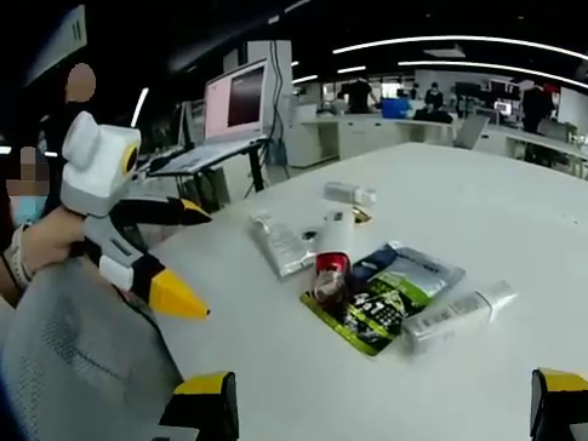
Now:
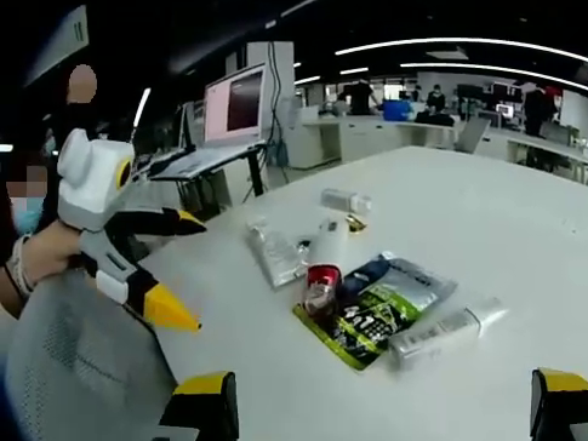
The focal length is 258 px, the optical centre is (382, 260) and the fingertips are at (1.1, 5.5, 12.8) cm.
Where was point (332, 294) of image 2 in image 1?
[342, 280]
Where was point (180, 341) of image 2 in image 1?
[184, 332]
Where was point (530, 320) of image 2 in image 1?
[535, 307]
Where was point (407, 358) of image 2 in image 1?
[421, 341]
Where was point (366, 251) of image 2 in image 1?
[373, 241]
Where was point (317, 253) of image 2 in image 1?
[323, 243]
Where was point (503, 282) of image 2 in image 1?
[507, 271]
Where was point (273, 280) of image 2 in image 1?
[279, 270]
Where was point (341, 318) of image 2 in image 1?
[351, 304]
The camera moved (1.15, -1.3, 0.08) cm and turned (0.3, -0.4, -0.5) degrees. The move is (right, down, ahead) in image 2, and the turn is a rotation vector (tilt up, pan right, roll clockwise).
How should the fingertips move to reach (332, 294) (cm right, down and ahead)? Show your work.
In image 1: (342, 280)
Lens distortion: small
With the camera's turn undone = (342, 280) rotated by (-0.3, 0.4, 0.5) degrees = (344, 281)
Disparity in y = 281 - 294 = -13 px
Pixels from centre = 281 - 260 = 21 px
Depth = (focal length · move down - pixels from centre · move ahead) / disparity = (258 · (-1.3) - 21 · 0.08) / (-13) = (-335.4 - 1.68) / (-13) = -337.08 / (-13) = 25.9 cm
Right of the camera = (x - centre x) · depth / focal length = (332 - 382) · 25.9 / 258 = -5.0 cm
Down from the camera = (y - centre y) · depth / focal length = (294 - 260) · 25.9 / 258 = 3.4 cm
From the fingertips = (right, down, depth) - fingertips = (-5.0, 3.4, 25.9) - (1.1, 5.5, 12.8) = (-6.1, -2.1, 13.1) cm
Would the fingertips close on that exact spot? no
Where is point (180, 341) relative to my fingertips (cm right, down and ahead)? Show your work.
In image 1: (184, 332)
Lens distortion: too large to triangulate
Depth ≈ 22.2 cm
Right of the camera ≈ -23.8 cm
Down from the camera ≈ 9.5 cm
From the fingertips = (right, down, depth) - fingertips = (-23.8, 9.5, 22.2) - (1.1, 5.5, 12.8) = (-24.9, 4.0, 9.4) cm
Would the fingertips close on that exact spot? no
